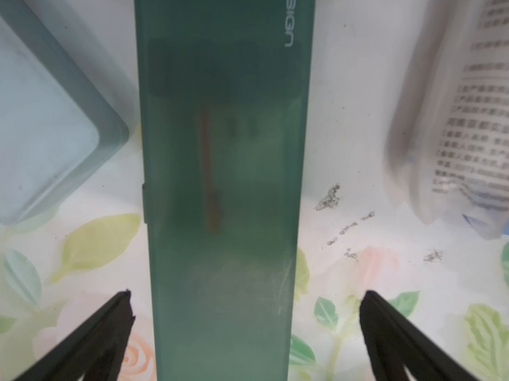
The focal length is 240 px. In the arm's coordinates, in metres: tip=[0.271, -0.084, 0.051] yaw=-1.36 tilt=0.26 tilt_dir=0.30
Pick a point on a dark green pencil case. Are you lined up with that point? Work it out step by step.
Dark green pencil case: pixel (225, 150)
Spot straight below the gripper: (250, 275)
Offset right in the image ~ -0.010 m
Offset up in the image ~ 0.056 m
Image right, in the arm's axes = (cos(yaw), sin(yaw)) = (cos(-1.36), sin(-1.36)) = (0.209, -0.978)
Image up, in the arm's axes = (-sin(yaw), cos(yaw)) = (0.978, 0.209)
Move = offset right * image right + offset up * image up = -0.010 * (0.209, -0.978) + 0.056 * (0.978, 0.209) = (0.053, 0.021) m
Goal = tip + move = (0.271, -0.084) + (0.053, 0.021) = (0.324, -0.063) m
Length of the move = sqrt(0.053**2 + 0.021**2) = 0.057 m
Lined up (within 0.02 m)? 0.057 >= 0.02, so no
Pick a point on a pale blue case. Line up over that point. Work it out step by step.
Pale blue case: pixel (2, 114)
Spot straight below the gripper: (250, 275)
Offset right in the image ~ -0.100 m
Offset up in the image ~ 0.072 m
Image right, in the arm's axes = (cos(yaw), sin(yaw)) = (cos(-1.36), sin(-1.36)) = (0.209, -0.978)
Image up, in the arm's axes = (-sin(yaw), cos(yaw)) = (0.978, 0.209)
Move = offset right * image right + offset up * image up = -0.100 * (0.209, -0.978) + 0.072 * (0.978, 0.209) = (0.050, 0.113) m
Goal = tip + move = (0.271, -0.084) + (0.050, 0.113) = (0.321, 0.029) m
Length of the move = sqrt(0.050**2 + 0.113**2) = 0.124 m
Lined up to begin with (within 0.02 m)? 0.124 >= 0.02, so no
